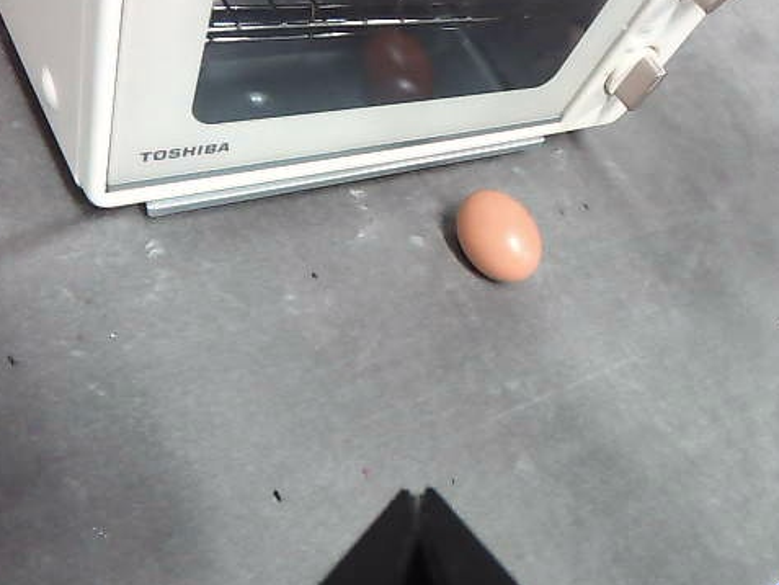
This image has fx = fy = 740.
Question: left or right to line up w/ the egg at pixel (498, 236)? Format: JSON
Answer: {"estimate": "right"}

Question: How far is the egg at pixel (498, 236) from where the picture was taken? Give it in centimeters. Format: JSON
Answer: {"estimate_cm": 42.9}

